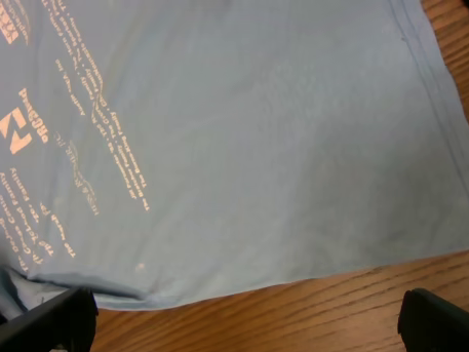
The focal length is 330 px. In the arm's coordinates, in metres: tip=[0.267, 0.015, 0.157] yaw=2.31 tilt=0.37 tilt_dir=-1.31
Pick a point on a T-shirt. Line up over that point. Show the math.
T-shirt: at (190, 152)
Spot straight below the gripper: (322, 175)
Gap right in the image ≈ -0.111 m
Gap up in the image ≈ 0.010 m
Image right, in the arm's axes = (cos(yaw), sin(yaw)) = (cos(2.31), sin(2.31)) = (-0.674, 0.739)
Image up, in the arm's axes = (-sin(yaw), cos(yaw)) = (-0.739, -0.674)
Move = gap right × image right + gap up × image up = -0.111 × (-0.674, 0.739) + 0.010 × (-0.739, -0.674) = (0.067, -0.089) m
New position = tip + move = (0.267, 0.015) + (0.067, -0.089) = (0.334, -0.074) m
Distance to move = √(0.067² + (-0.089)²) = 0.111 m
Already lined up (within 0.02 m)? 0.111 ≥ 0.02, so no
